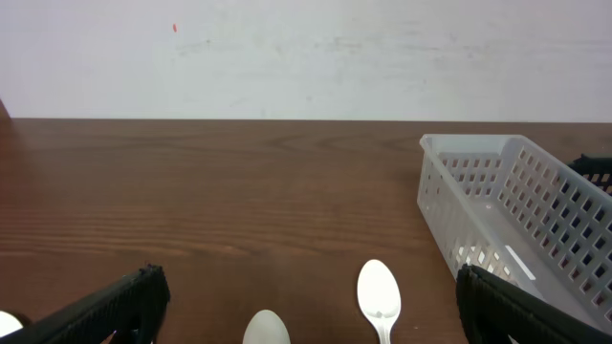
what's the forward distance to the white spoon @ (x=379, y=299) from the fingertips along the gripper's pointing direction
12.2 centimetres

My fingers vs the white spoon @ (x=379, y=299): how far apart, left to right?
right by 6.2 centimetres

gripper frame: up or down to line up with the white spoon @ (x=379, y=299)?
down

